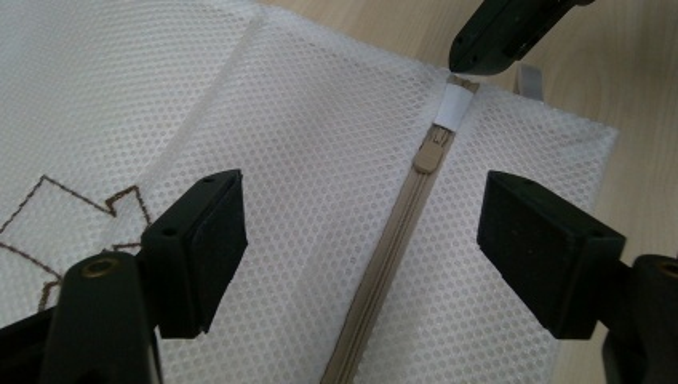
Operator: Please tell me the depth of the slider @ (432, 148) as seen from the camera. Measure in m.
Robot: Roughly 0.173 metres
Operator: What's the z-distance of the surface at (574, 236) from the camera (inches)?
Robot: Roughly 2.7 inches
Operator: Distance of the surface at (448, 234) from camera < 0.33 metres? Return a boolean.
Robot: True
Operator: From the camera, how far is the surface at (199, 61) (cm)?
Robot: Roughly 18.4 centimetres
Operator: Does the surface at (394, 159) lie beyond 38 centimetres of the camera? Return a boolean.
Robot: False
